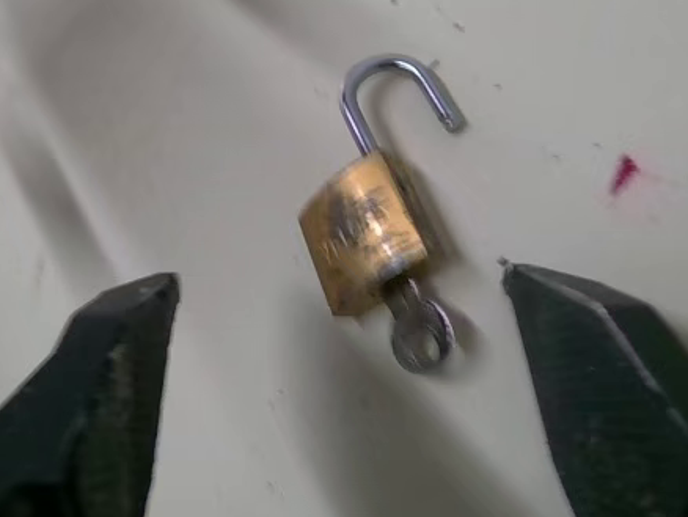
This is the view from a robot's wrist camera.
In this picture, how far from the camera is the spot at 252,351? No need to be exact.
136 mm

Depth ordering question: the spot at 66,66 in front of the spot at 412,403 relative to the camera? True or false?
false

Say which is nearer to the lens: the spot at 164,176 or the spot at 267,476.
the spot at 267,476

